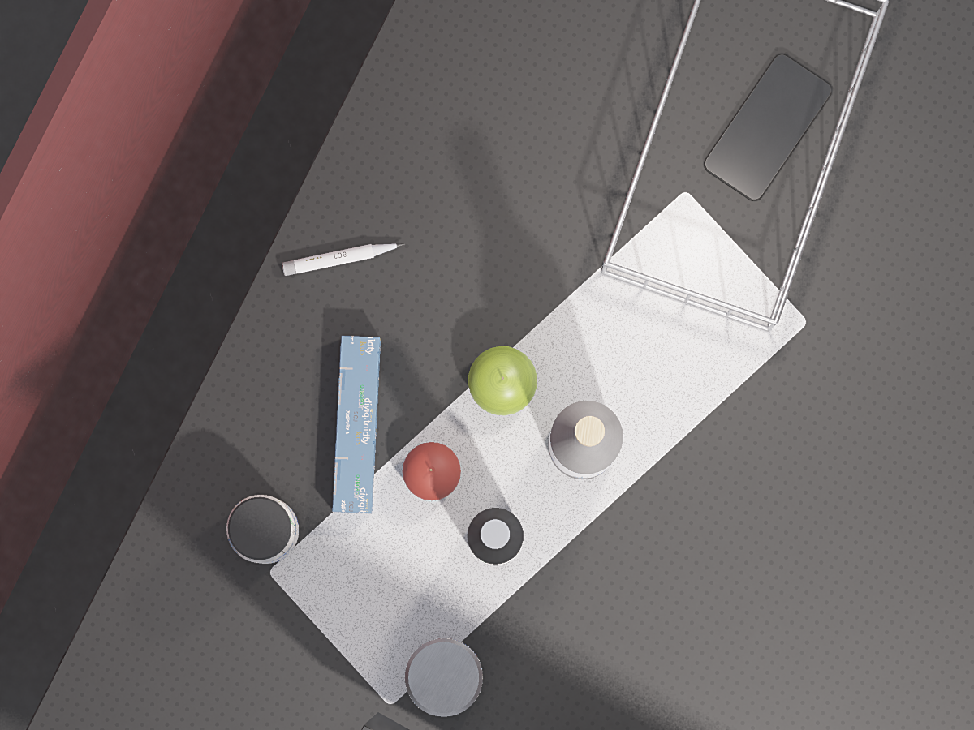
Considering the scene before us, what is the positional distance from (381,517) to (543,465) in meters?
0.19

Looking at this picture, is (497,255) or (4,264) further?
(497,255)

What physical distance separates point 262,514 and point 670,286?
1.650ft

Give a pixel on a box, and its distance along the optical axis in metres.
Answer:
(356, 424), 3.595 metres

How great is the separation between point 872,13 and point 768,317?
1.245 ft

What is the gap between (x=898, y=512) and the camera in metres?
3.62

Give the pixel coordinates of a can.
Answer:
(443, 677)

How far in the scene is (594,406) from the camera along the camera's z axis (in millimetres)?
3431

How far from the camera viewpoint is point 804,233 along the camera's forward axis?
3549 mm

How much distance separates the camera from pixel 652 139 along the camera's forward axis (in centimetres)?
365.4

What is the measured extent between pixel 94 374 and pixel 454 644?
763 millimetres

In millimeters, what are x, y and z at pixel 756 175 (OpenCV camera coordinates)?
(298, -210, 3642)

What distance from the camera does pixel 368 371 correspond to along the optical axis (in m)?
3.60

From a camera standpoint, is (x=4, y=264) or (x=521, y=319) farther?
(x=521, y=319)

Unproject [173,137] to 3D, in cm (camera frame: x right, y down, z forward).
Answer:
(-36.6, -26.5, 383.2)

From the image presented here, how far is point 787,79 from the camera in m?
3.65

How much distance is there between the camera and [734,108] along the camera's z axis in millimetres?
3656

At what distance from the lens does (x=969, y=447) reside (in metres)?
3.63

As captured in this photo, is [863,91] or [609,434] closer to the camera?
[609,434]
